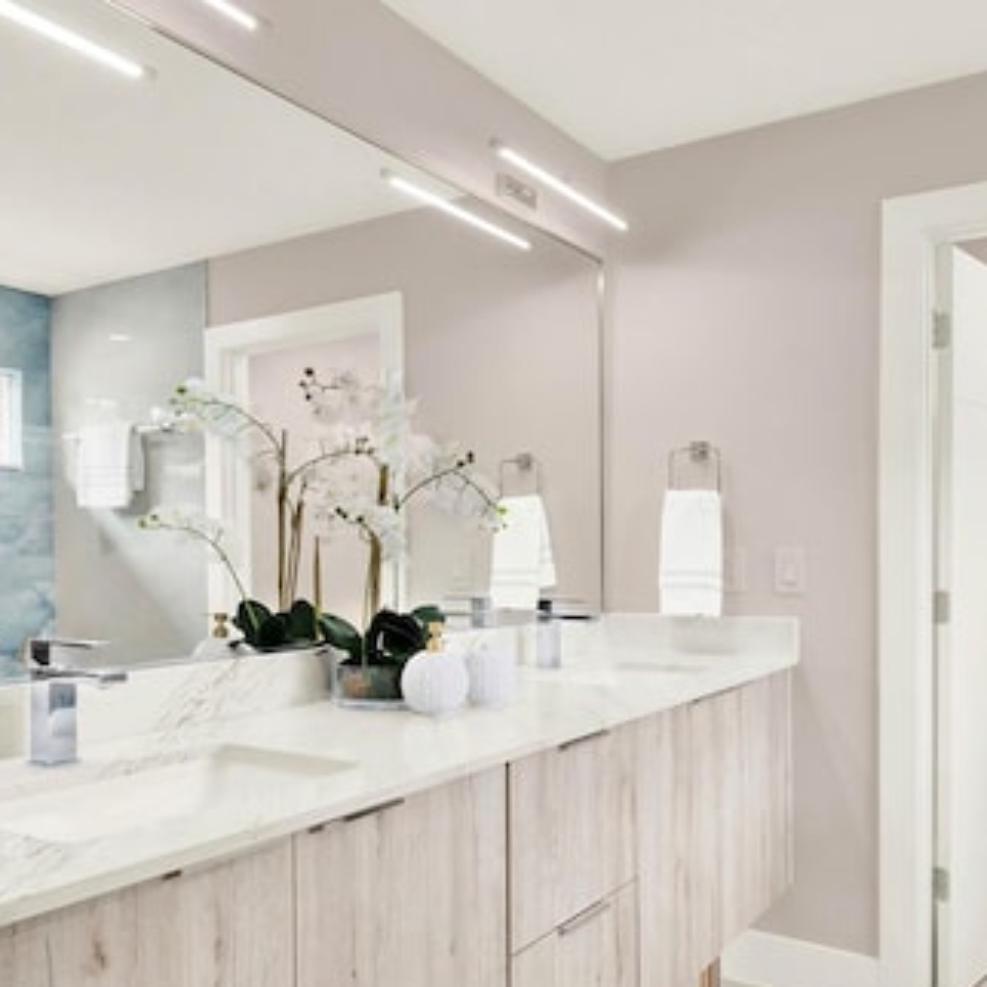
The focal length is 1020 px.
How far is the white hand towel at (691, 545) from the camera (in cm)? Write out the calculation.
Edge pixels: (691, 488), (691, 615)
Physical size: about 35.8 cm
Size in pixels = 615 - 488 = 127 px
Depth = focal length * physical size / size in pixels = 1020 * 35.8 / 127 = 287.5 cm
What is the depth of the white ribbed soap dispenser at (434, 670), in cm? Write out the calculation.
Edge pixels: (434, 625), (434, 715)
Physical size: about 16.8 cm
Size in pixels = 715 - 625 = 90 px
Depth = focal length * physical size / size in pixels = 1020 * 16.8 / 90 = 190.4 cm
